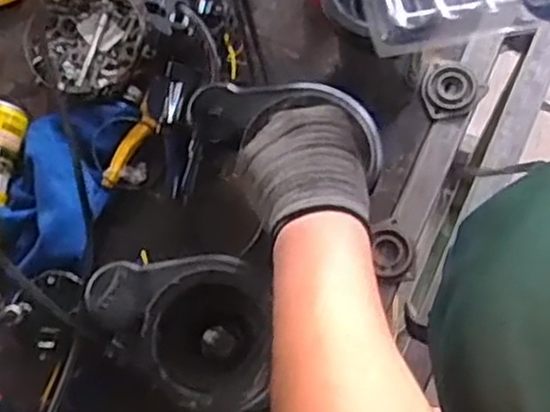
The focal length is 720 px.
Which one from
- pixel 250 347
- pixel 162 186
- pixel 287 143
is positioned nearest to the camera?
pixel 287 143

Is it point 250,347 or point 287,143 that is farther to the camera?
point 250,347

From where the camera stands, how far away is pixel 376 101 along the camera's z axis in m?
0.800

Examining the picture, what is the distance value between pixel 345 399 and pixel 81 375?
47.0cm

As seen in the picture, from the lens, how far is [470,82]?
2.580 ft

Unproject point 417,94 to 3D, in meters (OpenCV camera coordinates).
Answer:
(0.161, -0.125, 0.798)

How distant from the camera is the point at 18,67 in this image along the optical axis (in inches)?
33.97

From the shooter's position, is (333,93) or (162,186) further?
(162,186)

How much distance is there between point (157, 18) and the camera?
778mm

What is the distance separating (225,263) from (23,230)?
0.259 metres

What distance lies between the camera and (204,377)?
22.90 inches

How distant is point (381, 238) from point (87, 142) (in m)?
0.339

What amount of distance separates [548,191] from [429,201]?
30.8 centimetres

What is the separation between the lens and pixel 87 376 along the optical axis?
2.492 feet

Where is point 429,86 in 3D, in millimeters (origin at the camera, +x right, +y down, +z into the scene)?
(172, -133, 792)

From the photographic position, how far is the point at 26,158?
0.793 meters

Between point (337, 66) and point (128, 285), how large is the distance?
358mm

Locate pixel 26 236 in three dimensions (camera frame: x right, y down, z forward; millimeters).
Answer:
(-245, 30, 735)

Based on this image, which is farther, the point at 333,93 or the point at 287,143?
the point at 333,93

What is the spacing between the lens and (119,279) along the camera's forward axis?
0.599 meters

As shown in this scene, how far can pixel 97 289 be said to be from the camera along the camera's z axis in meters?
0.605

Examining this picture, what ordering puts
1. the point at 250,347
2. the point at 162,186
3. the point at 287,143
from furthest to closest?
the point at 162,186 → the point at 250,347 → the point at 287,143

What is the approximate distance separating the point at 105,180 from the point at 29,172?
0.077 metres
